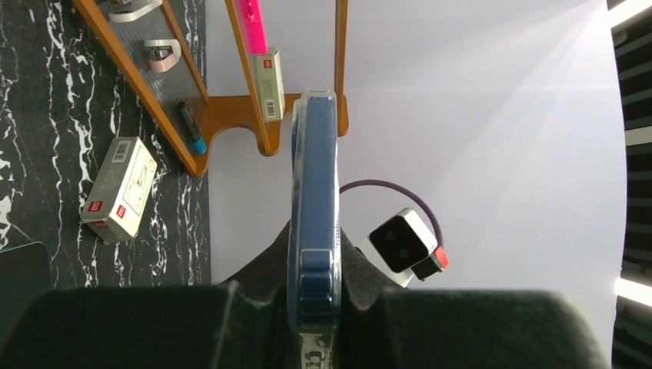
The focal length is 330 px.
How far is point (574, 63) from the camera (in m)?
0.771
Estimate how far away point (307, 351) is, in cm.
7.9
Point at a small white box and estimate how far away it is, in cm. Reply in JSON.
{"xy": [111, 213], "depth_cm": 34.3}
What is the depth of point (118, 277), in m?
0.402
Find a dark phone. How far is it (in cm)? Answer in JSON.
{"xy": [25, 282], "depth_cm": 27.4}
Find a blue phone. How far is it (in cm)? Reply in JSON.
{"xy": [313, 250], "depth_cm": 6.8}
